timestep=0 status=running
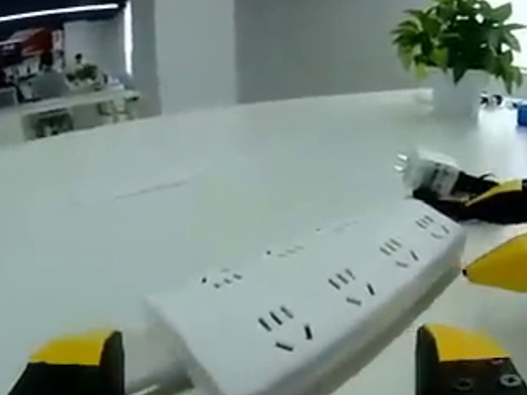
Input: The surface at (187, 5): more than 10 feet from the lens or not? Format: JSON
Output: {"value": false}
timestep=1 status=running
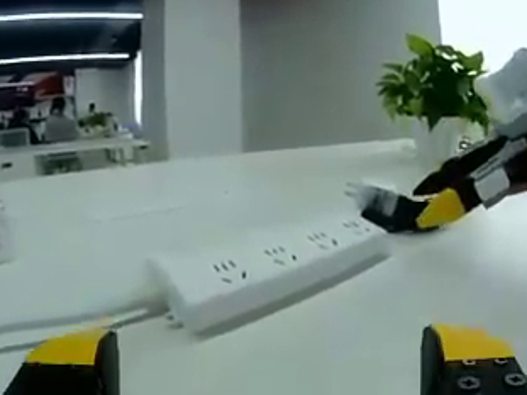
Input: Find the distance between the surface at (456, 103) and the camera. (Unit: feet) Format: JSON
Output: {"value_ft": 2.7}
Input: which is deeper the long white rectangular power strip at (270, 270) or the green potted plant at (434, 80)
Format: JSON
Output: {"value": "green potted plant"}
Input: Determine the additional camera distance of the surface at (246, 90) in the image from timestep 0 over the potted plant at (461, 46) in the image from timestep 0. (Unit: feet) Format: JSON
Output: {"value_ft": 10.0}
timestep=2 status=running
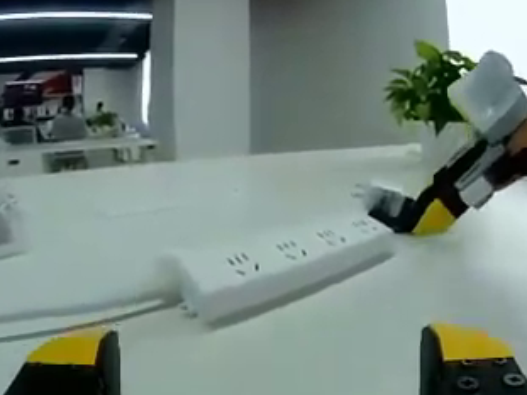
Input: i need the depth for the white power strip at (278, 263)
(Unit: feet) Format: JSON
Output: {"value_ft": 0.9}
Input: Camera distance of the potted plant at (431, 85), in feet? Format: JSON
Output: {"value_ft": 2.9}
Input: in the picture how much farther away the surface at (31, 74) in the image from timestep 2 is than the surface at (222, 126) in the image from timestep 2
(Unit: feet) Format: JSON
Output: {"value_ft": 3.7}
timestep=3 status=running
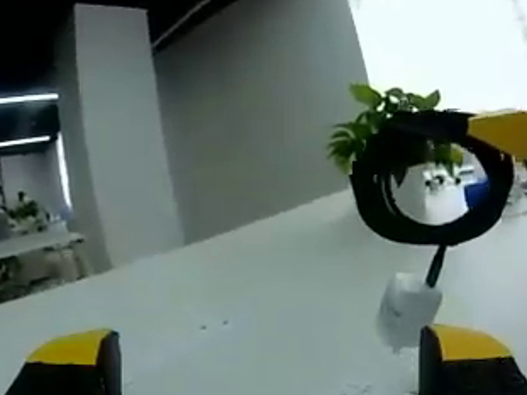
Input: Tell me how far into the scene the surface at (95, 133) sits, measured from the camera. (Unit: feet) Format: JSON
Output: {"value_ft": 7.9}
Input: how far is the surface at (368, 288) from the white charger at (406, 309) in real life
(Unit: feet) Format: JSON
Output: {"value_ft": 0.9}
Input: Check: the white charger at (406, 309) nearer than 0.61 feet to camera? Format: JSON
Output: {"value": false}
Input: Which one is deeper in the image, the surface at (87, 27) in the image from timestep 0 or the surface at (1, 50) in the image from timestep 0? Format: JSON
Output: {"value": "surface at (87, 27) in the image from timestep 0"}
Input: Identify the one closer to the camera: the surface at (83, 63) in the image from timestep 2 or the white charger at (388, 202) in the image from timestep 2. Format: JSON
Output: {"value": "white charger at (388, 202) in the image from timestep 2"}
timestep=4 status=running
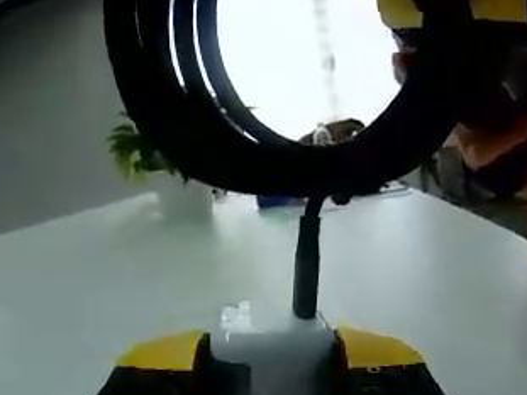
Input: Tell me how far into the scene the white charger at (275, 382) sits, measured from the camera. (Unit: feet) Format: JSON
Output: {"value_ft": 0.3}
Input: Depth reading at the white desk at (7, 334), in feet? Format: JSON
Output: {"value_ft": 0.9}
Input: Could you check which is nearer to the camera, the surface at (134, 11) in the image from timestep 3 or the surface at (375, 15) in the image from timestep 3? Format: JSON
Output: {"value": "surface at (375, 15) in the image from timestep 3"}
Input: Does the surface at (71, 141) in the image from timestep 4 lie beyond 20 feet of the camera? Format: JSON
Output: {"value": false}
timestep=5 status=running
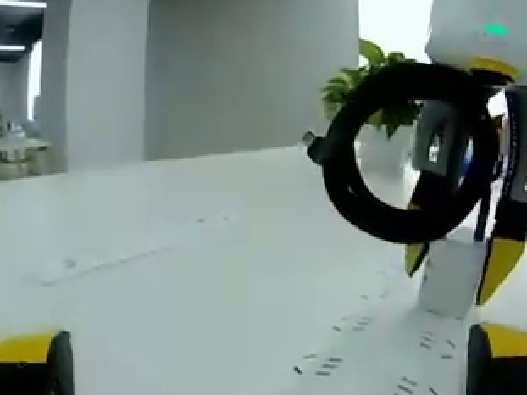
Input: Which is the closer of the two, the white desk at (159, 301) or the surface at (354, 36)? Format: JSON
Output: {"value": "white desk at (159, 301)"}
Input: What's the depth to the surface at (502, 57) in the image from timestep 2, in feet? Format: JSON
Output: {"value_ft": 0.9}
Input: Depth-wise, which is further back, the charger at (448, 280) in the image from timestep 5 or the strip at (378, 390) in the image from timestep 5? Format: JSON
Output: {"value": "charger"}
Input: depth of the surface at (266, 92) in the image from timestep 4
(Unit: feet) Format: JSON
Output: {"value_ft": 7.3}
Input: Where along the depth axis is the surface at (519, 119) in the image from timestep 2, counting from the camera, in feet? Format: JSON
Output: {"value_ft": 0.9}
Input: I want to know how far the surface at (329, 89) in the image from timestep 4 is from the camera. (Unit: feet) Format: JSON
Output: {"value_ft": 7.2}
